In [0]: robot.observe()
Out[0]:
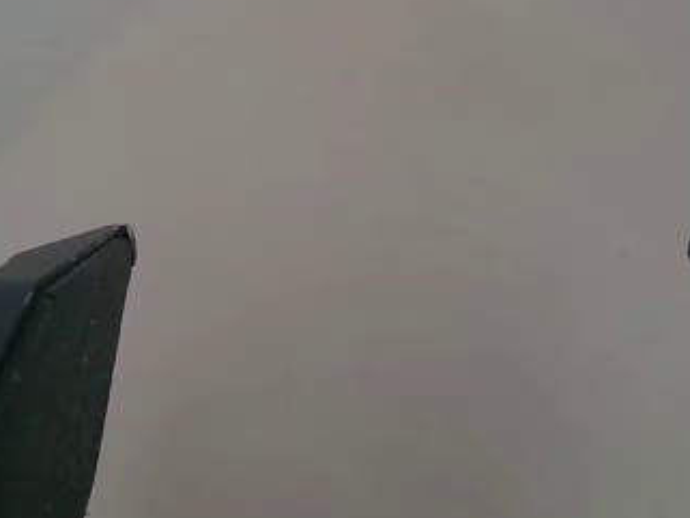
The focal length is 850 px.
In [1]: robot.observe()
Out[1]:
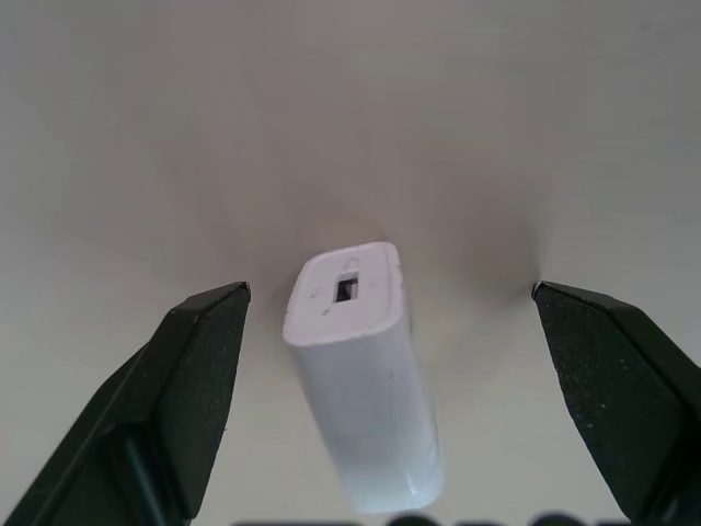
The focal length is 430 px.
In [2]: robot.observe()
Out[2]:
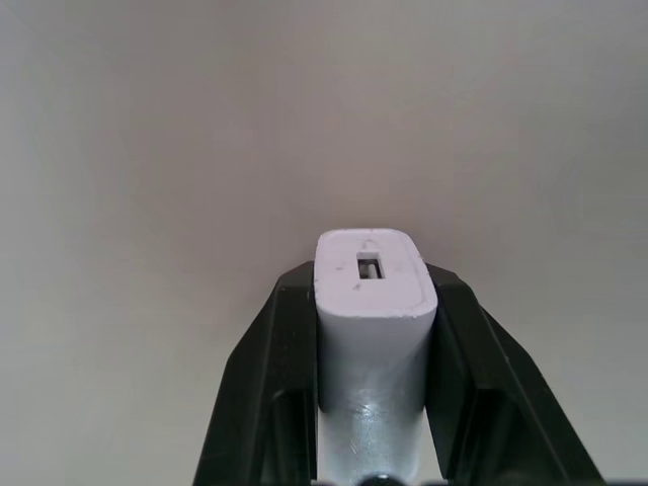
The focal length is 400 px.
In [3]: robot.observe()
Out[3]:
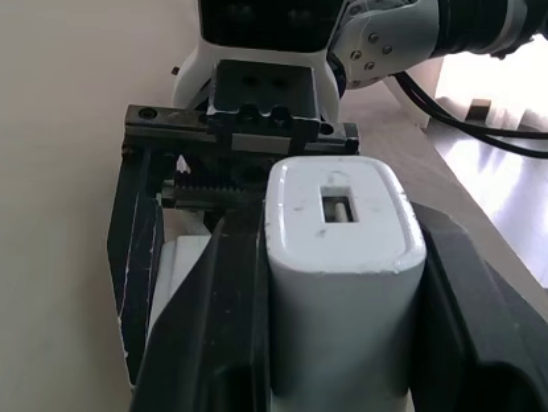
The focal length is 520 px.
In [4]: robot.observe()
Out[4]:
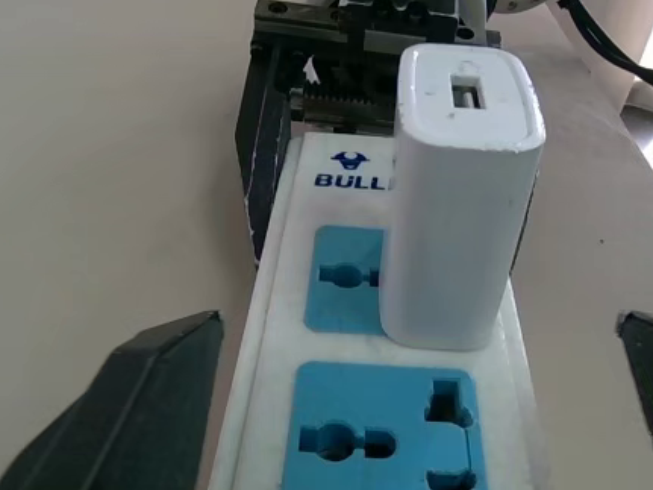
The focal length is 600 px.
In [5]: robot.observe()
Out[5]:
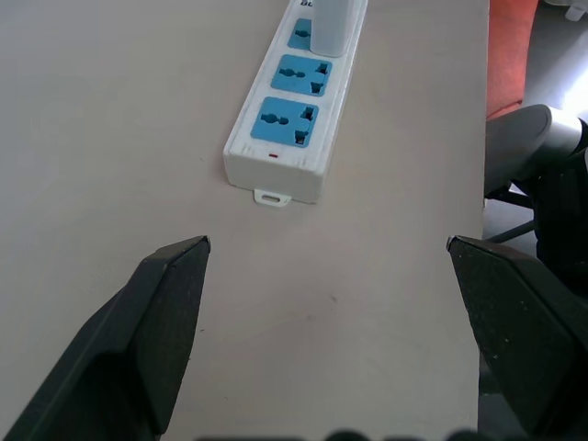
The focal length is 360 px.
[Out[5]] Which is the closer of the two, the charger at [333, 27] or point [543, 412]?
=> point [543, 412]
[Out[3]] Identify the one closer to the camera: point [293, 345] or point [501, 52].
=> point [293, 345]
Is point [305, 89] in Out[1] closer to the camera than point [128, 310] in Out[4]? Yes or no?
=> yes
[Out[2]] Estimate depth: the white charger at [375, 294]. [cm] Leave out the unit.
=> 7
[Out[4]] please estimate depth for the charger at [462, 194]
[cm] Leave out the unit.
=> 9
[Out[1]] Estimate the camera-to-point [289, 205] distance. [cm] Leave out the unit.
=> 10
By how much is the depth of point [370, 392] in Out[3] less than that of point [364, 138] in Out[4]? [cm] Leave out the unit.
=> 9
